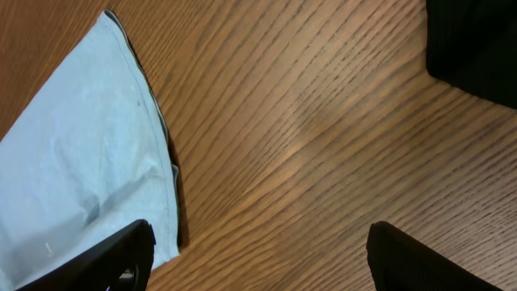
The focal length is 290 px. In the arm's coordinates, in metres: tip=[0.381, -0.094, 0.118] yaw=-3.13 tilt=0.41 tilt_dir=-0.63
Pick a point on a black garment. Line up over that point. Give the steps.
Black garment: pixel (484, 5)
Going straight down, the gripper lands at: (317, 148)
Error right in the image ~ 0.091 m
Error up in the image ~ 0.093 m
Image right, in the arm's axes = (cos(yaw), sin(yaw)) = (cos(-3.13), sin(-3.13)) = (-1.000, -0.012)
Image up, in the arm's axes = (-sin(yaw), cos(yaw)) = (0.012, -1.000)
Move = error right * image right + error up * image up = 0.091 * (-1.000, -0.012) + 0.093 * (0.012, -1.000) = (-0.090, -0.094) m
Target = tip + move = (0.381, -0.094) + (-0.090, -0.094) = (0.291, -0.188) m
Distance to move = sqrt((-0.090)**2 + (-0.094)**2) = 0.130 m
Lined up to begin with (within 0.02 m)? 0.130 >= 0.02, so no
